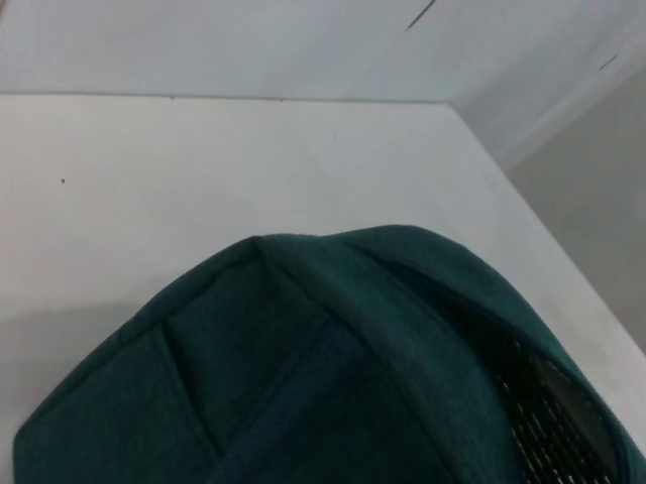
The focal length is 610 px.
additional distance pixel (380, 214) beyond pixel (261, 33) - 0.120m
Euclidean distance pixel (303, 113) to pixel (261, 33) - 0.141m
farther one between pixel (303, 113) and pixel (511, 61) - pixel (511, 61)
